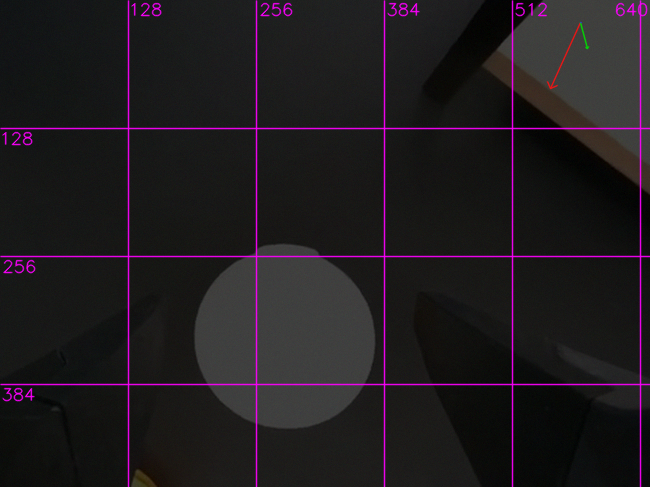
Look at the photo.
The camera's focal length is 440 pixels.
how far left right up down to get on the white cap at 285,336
Left 5 mm, down 4 mm.
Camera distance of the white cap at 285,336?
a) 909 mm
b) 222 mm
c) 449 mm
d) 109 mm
d
